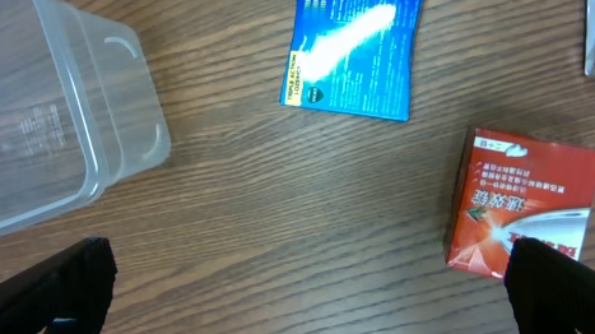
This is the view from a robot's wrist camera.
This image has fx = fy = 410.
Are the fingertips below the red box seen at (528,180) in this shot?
Yep
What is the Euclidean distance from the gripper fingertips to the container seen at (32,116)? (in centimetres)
33.9 cm
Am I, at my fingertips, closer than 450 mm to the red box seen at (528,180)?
Yep
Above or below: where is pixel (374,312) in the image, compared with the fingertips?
Below
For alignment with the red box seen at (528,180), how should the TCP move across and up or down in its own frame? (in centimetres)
Right: 12.8 cm; down: 6.4 cm
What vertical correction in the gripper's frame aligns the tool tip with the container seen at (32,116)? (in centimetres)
Down: 7.7 cm
